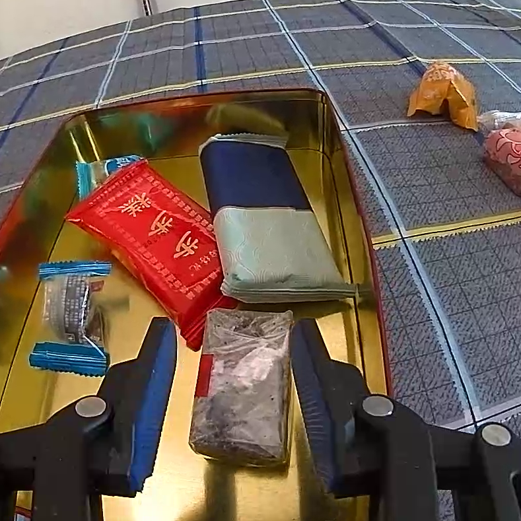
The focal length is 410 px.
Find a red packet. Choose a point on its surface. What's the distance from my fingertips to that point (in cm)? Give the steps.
Where the fingertips would meet: pixel (233, 332), depth ≈ 13.1 cm
Red packet: pixel (158, 240), depth ≈ 21.0 cm
Forward = object depth - fingertip depth = 21.0 - 13.1 = 7.9 cm
Right of the fingertips ≈ -3.9 cm
Down from the fingertips ≈ -2.8 cm
Distance = √(forward² + right² + down²) = √(7.9² + (-3.9)² + (-2.8)²) = 9.2 cm
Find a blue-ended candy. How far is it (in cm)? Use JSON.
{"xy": [70, 312], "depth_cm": 18.1}
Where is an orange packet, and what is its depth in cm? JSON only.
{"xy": [445, 94], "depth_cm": 27.0}
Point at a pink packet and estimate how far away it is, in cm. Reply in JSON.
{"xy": [518, 160], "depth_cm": 21.8}
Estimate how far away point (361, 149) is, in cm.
27.3
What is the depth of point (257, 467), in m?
0.145
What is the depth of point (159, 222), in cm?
21.8
